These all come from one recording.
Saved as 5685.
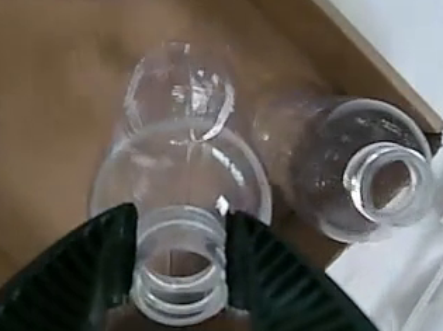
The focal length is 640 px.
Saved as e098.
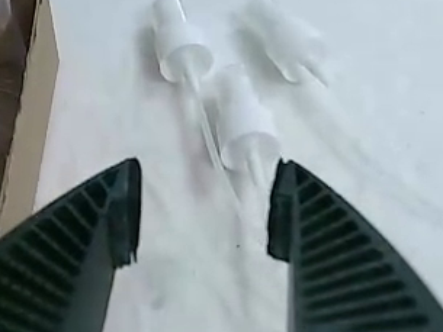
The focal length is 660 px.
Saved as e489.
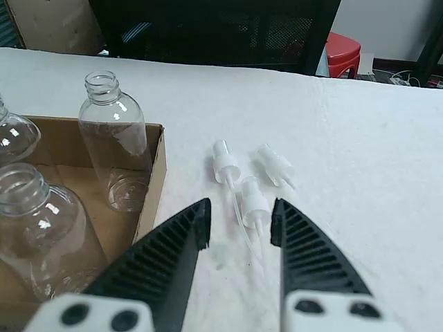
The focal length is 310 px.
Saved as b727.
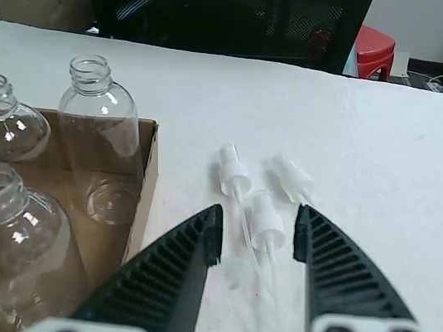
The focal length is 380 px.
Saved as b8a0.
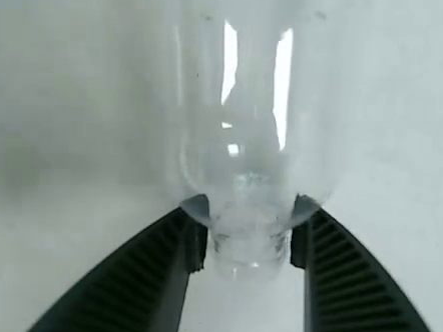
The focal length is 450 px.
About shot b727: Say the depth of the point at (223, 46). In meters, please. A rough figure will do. About 0.68 meters.
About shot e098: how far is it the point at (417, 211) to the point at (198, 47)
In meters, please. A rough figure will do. 0.11 meters or so.
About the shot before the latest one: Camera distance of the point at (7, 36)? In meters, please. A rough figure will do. Approximately 0.48 meters.
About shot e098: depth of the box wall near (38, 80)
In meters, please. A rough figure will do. It's 0.24 meters away.
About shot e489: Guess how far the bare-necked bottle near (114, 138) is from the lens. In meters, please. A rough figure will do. Roughly 0.21 meters from the viewpoint.
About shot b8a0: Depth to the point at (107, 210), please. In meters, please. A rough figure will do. Approximately 0.14 meters.
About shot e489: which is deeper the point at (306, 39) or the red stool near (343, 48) Farther: the red stool near (343, 48)
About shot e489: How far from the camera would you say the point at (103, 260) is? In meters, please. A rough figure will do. Somewhere near 0.21 meters.
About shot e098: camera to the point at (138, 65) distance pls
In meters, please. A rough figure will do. Somewhere near 0.30 meters.
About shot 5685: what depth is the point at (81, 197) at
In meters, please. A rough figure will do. About 0.26 meters from the camera.
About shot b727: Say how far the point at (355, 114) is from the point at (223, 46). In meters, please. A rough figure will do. That's roughly 0.33 meters.
